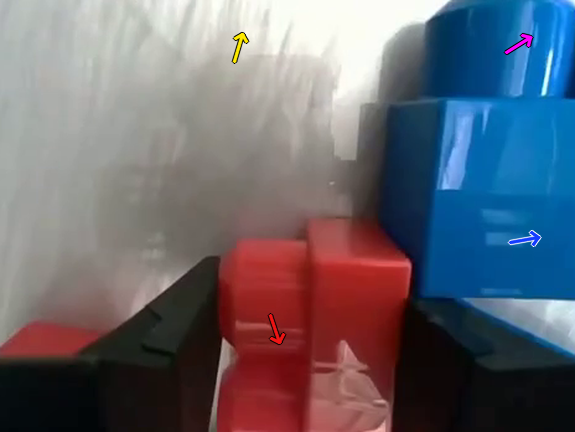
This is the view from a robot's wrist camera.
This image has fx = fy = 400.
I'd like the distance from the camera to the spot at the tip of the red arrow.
The spot at the tip of the red arrow sits about 8.4 cm away.
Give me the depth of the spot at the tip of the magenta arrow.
8.0 cm from the camera.
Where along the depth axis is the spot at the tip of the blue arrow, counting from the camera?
Around 8.1 cm.
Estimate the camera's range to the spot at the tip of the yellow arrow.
The spot at the tip of the yellow arrow sits about 10.0 cm away.
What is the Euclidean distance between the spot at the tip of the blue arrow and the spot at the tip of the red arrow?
It's about 5.5 cm.
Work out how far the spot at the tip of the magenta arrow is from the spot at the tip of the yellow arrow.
My estimate is 6.2 cm.
